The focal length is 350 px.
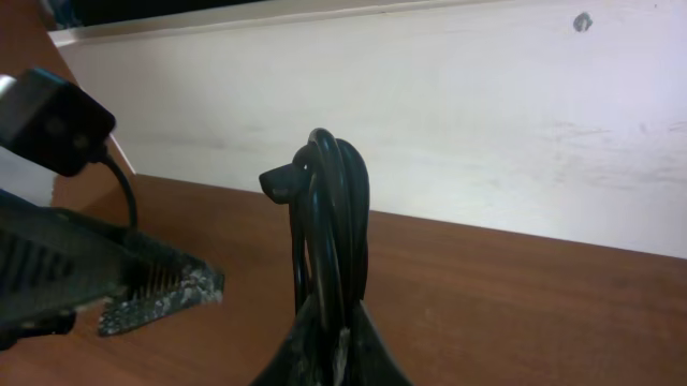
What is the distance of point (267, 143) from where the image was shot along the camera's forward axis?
2.382ft

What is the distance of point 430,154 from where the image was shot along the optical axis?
1.899 feet

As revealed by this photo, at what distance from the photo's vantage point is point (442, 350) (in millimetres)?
456

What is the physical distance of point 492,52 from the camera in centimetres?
45.1

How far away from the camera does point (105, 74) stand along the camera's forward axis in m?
0.823

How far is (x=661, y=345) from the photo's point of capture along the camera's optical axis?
417 millimetres

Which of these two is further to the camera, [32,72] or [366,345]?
[32,72]

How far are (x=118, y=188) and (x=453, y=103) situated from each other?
3.054 ft

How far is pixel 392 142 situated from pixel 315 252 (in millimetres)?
526

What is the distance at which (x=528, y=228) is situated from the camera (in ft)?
1.918

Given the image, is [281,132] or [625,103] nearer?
[625,103]

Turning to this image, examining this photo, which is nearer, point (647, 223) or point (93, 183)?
point (647, 223)

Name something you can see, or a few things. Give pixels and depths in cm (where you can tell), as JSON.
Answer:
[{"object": "cables", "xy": [334, 193]}, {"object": "white wall", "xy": [429, 129], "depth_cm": 55.3}]

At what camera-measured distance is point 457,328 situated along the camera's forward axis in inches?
18.76

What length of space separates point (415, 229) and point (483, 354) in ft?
0.819

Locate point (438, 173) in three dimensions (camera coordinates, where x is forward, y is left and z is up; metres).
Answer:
(0.594, -0.166, 0.031)

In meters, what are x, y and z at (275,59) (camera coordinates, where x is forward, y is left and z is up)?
(0.597, 0.112, 0.227)

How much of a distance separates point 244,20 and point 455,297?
1.831 ft
